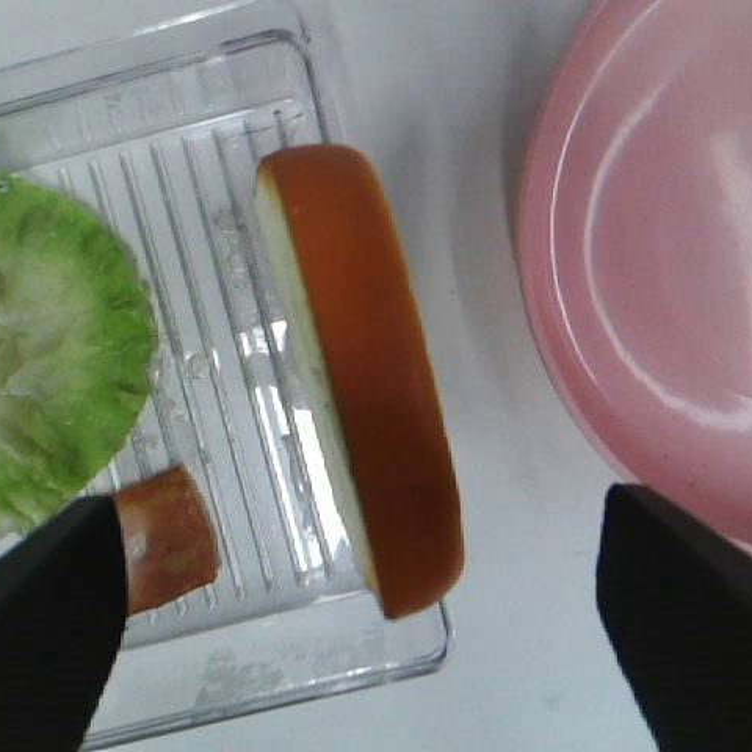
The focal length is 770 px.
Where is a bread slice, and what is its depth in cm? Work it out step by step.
Location: (365, 425)
Edge pixels: (305, 146), (434, 601)
Size in the image = sqrt((434 - 305)^2 + (601 - 146)^2) = 473 px
True size ≈ 8.4 cm
Distance = focal length * true size / size in the image = 770 * 8.4 / 473 = 13.7 cm
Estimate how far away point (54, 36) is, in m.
0.263
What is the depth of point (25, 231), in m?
0.256
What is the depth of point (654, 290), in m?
0.258
